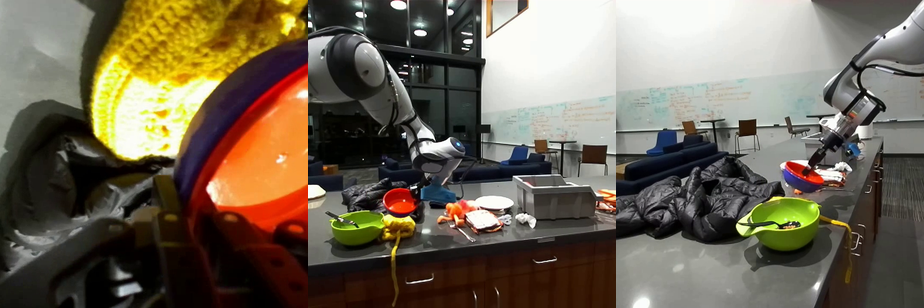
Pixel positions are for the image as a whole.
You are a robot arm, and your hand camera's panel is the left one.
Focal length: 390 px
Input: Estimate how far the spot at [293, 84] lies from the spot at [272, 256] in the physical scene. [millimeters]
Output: about 54 mm
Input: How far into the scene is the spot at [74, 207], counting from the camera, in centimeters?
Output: about 26.7 cm
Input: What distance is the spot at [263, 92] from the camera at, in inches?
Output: about 5.0 in
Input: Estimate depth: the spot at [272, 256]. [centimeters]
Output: about 10.3 cm
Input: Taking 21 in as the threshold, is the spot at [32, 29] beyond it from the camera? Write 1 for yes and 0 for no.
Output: 0
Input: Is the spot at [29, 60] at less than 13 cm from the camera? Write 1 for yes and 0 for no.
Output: 0
